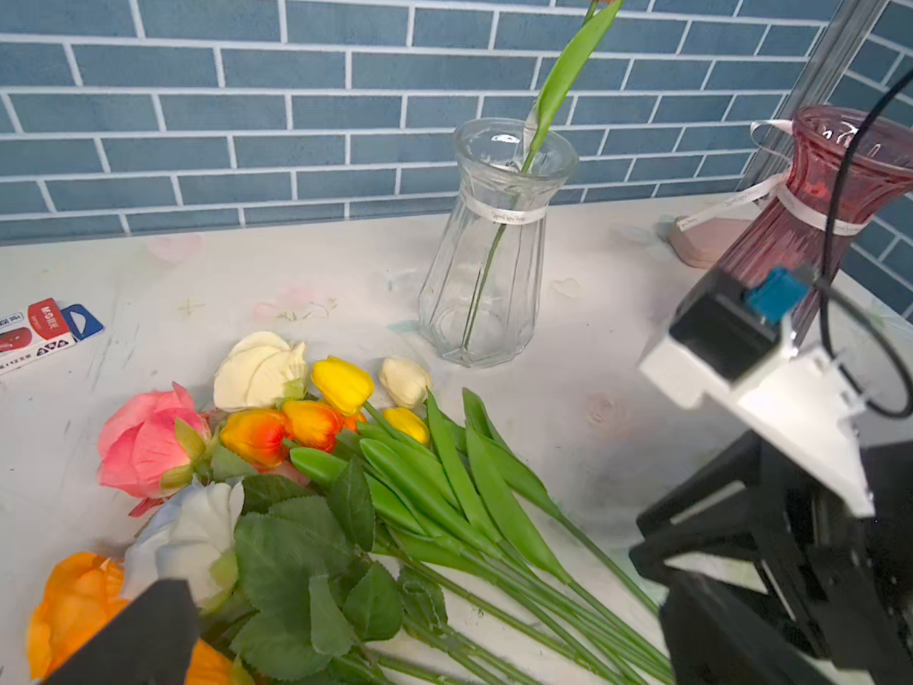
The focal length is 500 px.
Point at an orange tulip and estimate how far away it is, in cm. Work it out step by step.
Location: (258, 430)
Edges: (220, 432), (283, 442)
Apparent size = √((283 − 220)² + (442 − 432)²) = 64 px
Physical size ≈ 4.1 cm
Depth = focal length × physical size / apparent size = 500 × 4.1 / 64 = 32.0 cm
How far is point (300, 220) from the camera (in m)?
0.602
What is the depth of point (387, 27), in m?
0.497
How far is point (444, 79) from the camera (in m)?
0.551
